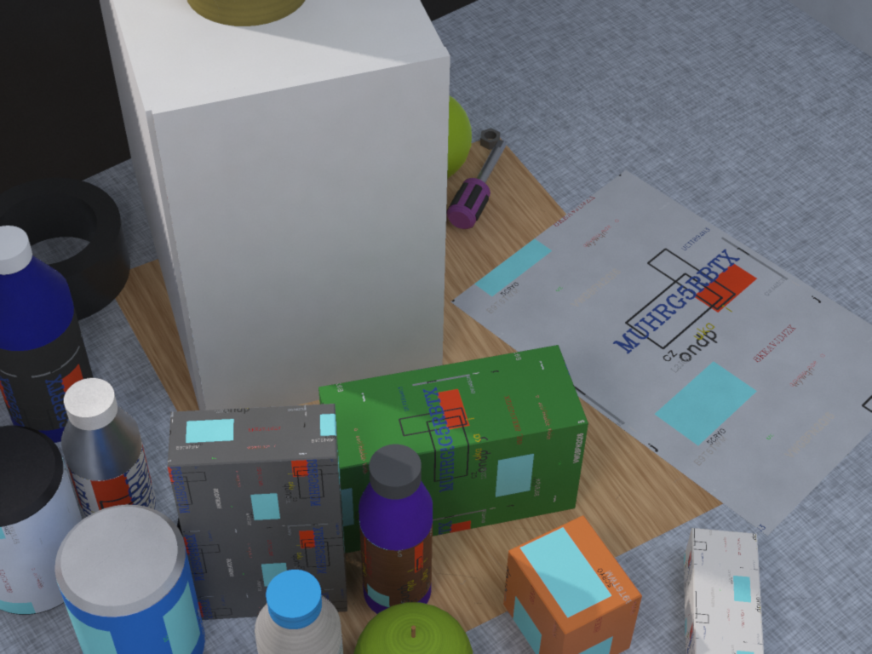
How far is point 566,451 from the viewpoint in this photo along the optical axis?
91.2 centimetres

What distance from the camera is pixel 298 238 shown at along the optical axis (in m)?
0.897

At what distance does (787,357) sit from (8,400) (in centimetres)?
56.1

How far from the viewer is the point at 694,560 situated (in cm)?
89.8

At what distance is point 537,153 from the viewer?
1200 mm

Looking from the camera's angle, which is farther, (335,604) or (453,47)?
(453,47)

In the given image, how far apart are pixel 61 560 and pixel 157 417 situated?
21.6 centimetres

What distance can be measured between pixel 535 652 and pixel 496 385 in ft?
0.558

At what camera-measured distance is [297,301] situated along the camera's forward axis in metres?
0.941

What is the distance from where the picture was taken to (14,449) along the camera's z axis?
85.9 cm

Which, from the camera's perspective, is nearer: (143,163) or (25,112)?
(143,163)

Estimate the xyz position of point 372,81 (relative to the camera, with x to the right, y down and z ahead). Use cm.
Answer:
(-3.7, -14.2, 82.2)

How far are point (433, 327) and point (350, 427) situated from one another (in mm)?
143

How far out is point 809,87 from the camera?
1.262 meters

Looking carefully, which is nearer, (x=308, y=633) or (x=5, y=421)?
(x=308, y=633)

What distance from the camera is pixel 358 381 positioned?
0.912 meters

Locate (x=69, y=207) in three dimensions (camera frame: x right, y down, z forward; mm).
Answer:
(-284, -93, 1103)

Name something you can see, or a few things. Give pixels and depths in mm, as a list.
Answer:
- screwdriver (473, 193): 1130 mm
- nut (487, 136): 1209 mm
